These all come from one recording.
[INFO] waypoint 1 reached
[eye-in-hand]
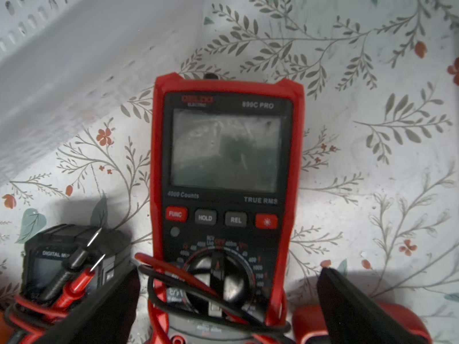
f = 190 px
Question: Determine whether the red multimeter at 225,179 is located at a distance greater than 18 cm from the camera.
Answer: No.

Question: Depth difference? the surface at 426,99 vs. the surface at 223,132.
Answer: by 4.0 cm

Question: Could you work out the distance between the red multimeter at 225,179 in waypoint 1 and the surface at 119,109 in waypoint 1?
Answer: The distance is about 10.8 cm.

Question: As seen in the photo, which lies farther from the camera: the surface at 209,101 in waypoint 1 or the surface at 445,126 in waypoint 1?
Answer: I'd go with the surface at 445,126 in waypoint 1.

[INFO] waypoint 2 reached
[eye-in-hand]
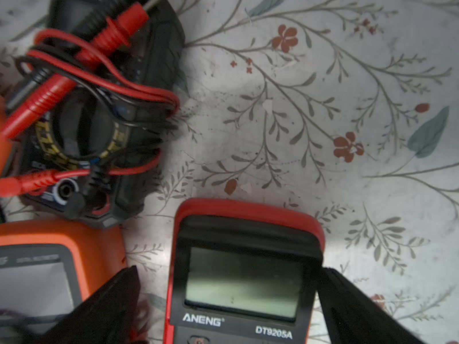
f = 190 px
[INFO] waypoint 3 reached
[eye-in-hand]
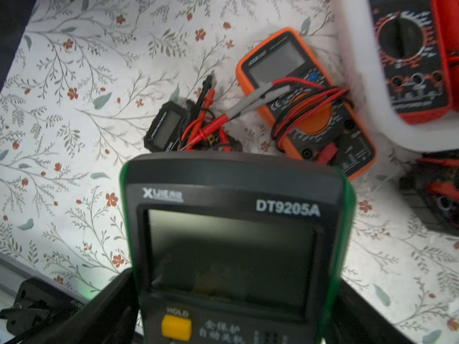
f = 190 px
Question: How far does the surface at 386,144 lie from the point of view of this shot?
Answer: It's about 23.1 cm away.

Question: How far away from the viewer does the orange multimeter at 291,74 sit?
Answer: Somewhere near 21.2 cm.

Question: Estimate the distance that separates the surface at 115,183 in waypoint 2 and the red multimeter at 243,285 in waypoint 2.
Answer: Close to 8.7 cm.

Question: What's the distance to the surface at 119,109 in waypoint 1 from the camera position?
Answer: It's roughly 14.9 cm from the lens.

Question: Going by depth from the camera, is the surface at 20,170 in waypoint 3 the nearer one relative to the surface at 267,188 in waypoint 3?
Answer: No.

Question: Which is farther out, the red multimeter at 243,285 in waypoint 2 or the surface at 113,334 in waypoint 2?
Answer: My answer is the red multimeter at 243,285 in waypoint 2.

